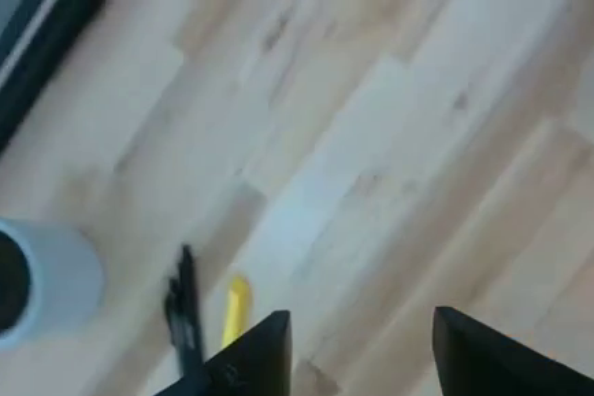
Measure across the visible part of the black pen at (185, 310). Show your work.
Actual size ≈ 3.0 cm
Edge pixels: (164, 312), (199, 309)
Apparent size = sqrt((199 - 164)^2 + (312 - 309)^2) = 35 px
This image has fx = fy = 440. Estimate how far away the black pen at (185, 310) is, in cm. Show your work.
Distance = focal length * actual size / apparent size = 440 * 3.0 / 35 = 37.7 cm
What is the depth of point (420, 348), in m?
0.342
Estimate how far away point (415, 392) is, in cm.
34.2
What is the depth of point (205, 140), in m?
0.367
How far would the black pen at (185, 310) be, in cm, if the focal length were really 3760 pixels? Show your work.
Distance = focal length * actual size / apparent size = 3760 * 3.0 / 35 = 322.3 cm
